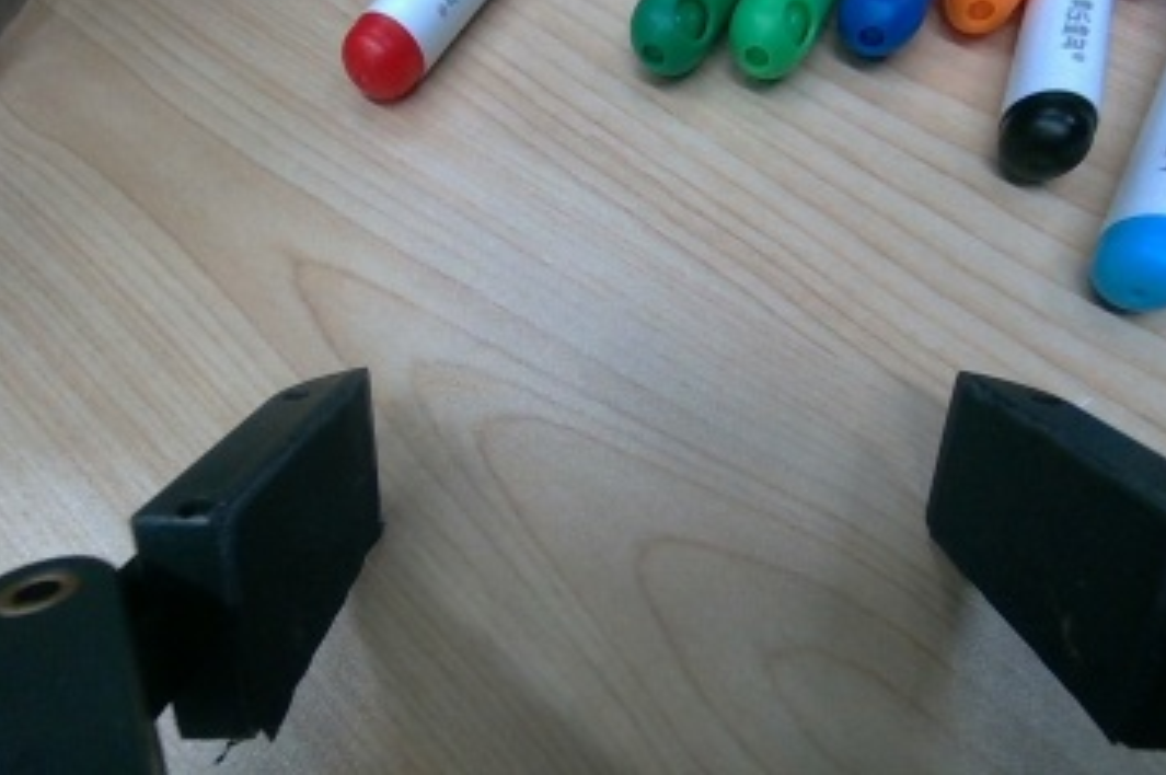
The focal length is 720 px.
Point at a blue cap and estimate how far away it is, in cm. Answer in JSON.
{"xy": [1151, 261], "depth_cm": 10.8}
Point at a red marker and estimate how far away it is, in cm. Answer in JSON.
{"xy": [399, 41], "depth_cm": 13.2}
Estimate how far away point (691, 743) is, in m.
0.089
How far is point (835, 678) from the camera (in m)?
0.092
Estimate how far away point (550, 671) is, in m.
0.093
